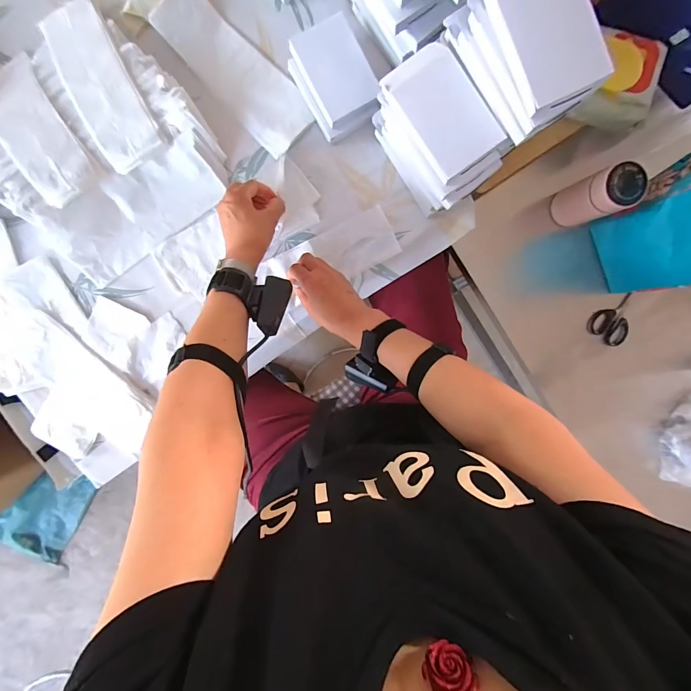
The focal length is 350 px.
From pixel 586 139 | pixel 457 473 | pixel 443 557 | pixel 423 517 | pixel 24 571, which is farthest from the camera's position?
pixel 24 571

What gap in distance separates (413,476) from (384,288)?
1.153 ft

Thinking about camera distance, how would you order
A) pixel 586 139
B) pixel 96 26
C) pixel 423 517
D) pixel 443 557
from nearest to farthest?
pixel 443 557, pixel 423 517, pixel 96 26, pixel 586 139

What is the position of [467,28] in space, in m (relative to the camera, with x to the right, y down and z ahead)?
(0.136, -0.354, 0.391)

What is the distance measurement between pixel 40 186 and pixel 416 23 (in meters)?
0.545

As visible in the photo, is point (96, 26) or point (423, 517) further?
point (96, 26)

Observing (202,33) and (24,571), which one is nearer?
(202,33)

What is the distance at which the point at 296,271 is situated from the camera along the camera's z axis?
0.502 meters

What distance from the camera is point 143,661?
0.182m

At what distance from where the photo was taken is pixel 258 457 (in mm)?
562

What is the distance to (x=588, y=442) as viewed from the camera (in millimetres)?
687

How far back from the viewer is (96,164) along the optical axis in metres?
0.476

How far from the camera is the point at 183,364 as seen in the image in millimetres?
341

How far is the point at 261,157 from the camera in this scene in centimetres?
53.8

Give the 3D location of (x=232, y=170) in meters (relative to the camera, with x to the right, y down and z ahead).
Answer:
(-0.174, -0.270, 0.540)

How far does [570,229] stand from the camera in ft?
2.040

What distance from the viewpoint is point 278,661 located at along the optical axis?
17.8 cm

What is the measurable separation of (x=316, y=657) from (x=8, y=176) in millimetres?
631

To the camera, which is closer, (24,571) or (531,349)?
(531,349)

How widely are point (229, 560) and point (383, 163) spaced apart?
1.776ft

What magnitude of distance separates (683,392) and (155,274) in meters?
0.983

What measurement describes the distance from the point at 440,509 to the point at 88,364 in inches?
22.57

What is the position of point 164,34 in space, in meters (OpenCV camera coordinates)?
(-0.259, -0.444, 0.500)
